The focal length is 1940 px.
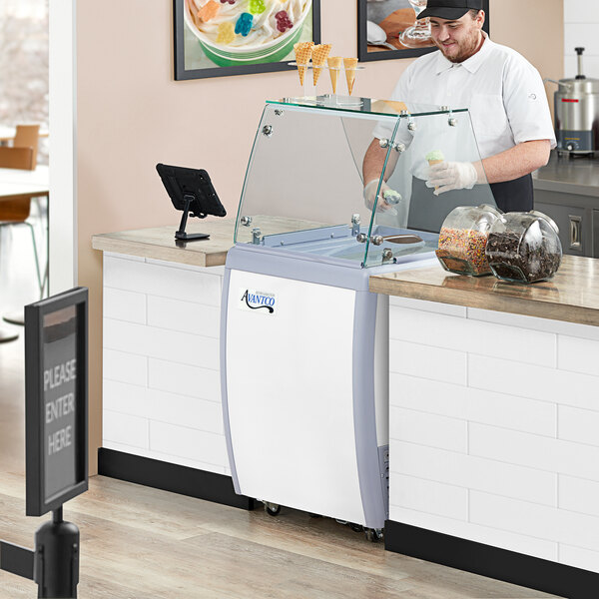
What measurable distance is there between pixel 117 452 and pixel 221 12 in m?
1.56

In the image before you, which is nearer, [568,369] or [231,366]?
[568,369]

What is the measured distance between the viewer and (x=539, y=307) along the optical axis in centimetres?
472

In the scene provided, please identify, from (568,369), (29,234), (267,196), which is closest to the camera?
(568,369)

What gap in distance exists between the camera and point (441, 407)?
17.1 feet

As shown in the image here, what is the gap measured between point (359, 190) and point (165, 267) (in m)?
0.93

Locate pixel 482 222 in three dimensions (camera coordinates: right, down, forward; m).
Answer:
(0.47, -0.20, 5.03)

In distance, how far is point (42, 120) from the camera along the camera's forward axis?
15.8 meters

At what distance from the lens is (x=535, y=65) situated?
8838 millimetres

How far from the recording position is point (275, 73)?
714 cm

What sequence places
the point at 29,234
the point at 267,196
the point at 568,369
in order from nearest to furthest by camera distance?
the point at 568,369, the point at 267,196, the point at 29,234

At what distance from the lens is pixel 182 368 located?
20.5 feet

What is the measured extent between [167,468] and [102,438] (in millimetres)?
363

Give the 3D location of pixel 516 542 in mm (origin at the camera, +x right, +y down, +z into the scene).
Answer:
(570, 638, 5104)

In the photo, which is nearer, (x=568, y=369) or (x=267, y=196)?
(x=568, y=369)

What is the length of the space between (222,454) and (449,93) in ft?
4.43

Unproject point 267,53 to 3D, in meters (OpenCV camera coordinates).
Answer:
(-0.12, -0.89, 7.02)

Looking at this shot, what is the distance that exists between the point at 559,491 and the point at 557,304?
1.78 ft

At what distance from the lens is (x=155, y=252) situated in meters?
6.09

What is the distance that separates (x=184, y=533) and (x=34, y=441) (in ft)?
11.9

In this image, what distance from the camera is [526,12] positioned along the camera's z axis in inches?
340

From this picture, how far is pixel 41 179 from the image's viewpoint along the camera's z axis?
10422 mm

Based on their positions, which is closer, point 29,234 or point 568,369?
point 568,369
